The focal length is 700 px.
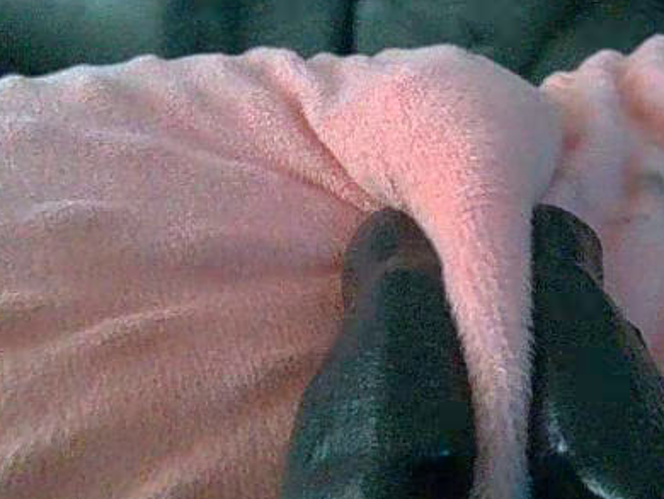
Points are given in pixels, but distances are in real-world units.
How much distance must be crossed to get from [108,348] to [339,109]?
53 millimetres

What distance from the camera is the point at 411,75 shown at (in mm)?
104

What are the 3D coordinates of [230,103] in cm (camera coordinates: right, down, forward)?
(-1.9, -2.7, 13.2)

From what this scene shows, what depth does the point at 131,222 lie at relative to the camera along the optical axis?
0.11 m

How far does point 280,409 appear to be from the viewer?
0.285ft

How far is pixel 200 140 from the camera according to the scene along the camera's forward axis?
12.8cm

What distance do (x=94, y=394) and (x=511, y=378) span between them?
0.166 ft

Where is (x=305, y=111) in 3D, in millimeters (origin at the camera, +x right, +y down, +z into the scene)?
(-5, -25, 126)

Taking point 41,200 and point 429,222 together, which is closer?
point 429,222

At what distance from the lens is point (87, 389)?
8.7 centimetres

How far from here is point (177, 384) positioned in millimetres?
88

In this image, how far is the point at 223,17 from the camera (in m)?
0.92

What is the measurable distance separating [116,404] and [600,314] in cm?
5.6

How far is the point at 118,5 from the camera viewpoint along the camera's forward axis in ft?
3.10

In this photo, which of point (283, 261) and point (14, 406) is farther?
point (283, 261)

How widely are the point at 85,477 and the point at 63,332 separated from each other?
0.02 meters

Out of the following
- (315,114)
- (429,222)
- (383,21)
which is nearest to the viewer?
(429,222)

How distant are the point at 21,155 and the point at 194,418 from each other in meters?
0.06

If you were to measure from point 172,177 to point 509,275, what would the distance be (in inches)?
2.68

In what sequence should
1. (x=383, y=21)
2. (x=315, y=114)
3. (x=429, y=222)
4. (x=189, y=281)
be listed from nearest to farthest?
(x=429, y=222) → (x=189, y=281) → (x=315, y=114) → (x=383, y=21)

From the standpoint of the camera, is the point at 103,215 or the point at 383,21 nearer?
the point at 103,215

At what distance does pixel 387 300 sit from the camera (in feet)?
0.22

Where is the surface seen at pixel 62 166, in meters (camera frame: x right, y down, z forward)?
(-0.043, -0.014, 0.117)
